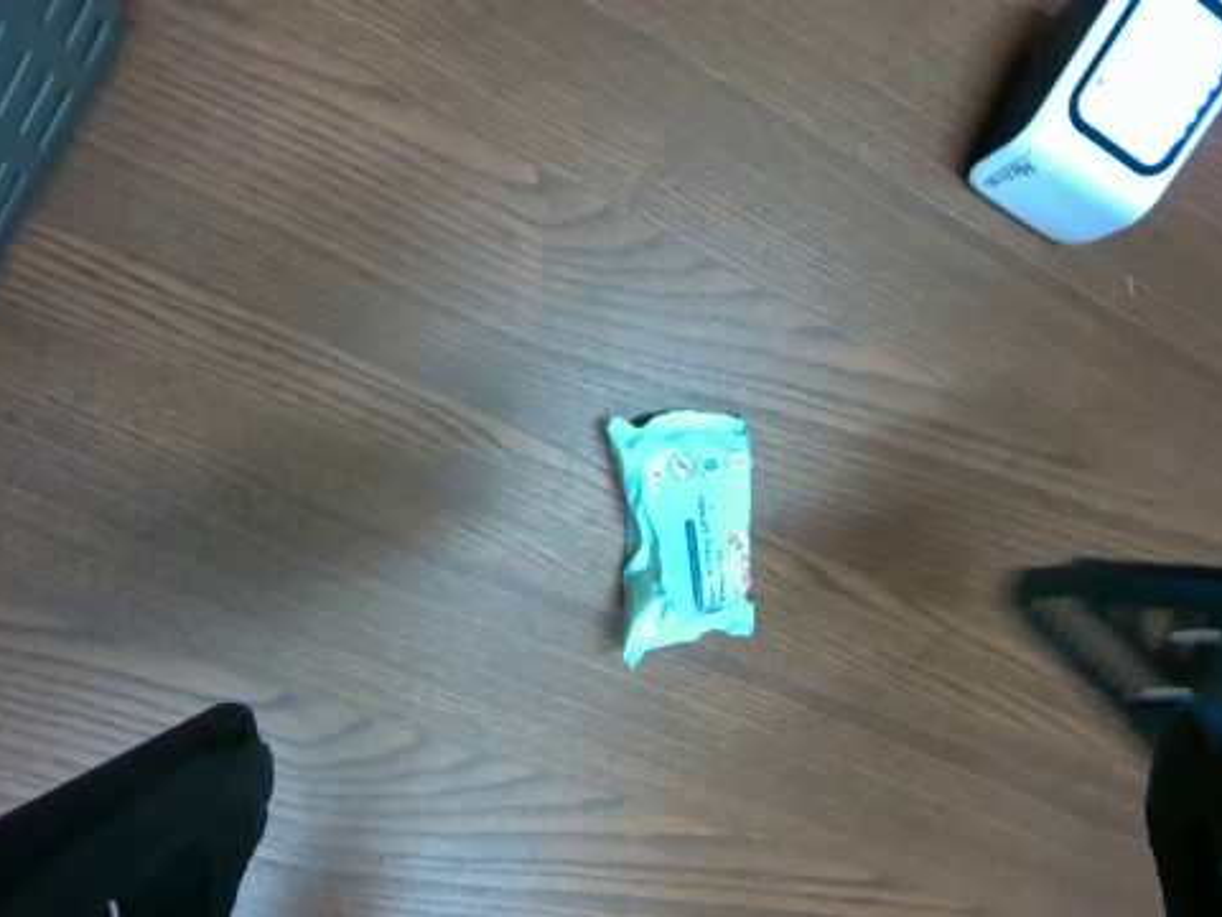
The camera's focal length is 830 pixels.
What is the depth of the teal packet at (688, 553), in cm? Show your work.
True size ≈ 11.6 cm
Edges: (678, 411), (694, 637)
Size in the image = √((694 − 678)² + (637 − 411)²) = 227 px
Distance from the camera = focal length × true size / size in the image = 830 × 11.6 / 227 = 42.4 cm
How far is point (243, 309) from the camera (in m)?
0.382
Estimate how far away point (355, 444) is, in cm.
39.9
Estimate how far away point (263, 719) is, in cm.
39.5
